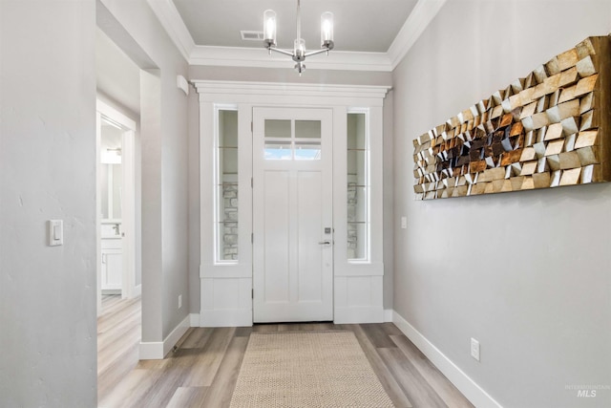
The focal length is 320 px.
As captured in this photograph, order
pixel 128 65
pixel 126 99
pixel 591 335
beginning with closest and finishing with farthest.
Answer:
pixel 591 335 < pixel 128 65 < pixel 126 99

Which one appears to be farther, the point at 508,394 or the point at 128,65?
the point at 128,65

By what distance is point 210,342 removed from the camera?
9.47 feet

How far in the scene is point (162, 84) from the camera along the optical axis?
8.58ft

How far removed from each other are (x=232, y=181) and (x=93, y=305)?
1926 mm

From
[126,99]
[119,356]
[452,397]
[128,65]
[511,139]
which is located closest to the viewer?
[511,139]

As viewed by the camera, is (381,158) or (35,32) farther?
(381,158)

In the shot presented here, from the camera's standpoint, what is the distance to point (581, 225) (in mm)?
1240

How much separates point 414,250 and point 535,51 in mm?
1796

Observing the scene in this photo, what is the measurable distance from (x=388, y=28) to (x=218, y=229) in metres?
2.58

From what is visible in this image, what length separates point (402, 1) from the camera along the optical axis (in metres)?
2.54

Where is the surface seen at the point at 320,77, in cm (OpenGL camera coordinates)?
(16, 135, -337)

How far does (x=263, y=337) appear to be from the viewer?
298cm

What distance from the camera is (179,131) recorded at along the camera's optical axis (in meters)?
3.00

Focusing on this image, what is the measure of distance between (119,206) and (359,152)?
3.86 meters

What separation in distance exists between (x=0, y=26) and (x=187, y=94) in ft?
7.20

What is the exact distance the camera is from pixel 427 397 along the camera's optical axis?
6.62 ft

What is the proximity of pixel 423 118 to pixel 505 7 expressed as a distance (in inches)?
41.8

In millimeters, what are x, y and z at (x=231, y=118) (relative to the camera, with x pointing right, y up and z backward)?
(-802, 921, -3420)

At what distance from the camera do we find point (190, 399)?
6.63ft

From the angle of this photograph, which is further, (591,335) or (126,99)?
(126,99)

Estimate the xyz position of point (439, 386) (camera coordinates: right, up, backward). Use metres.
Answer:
(0.91, -1.24, -2.15)

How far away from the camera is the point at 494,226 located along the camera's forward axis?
5.78ft
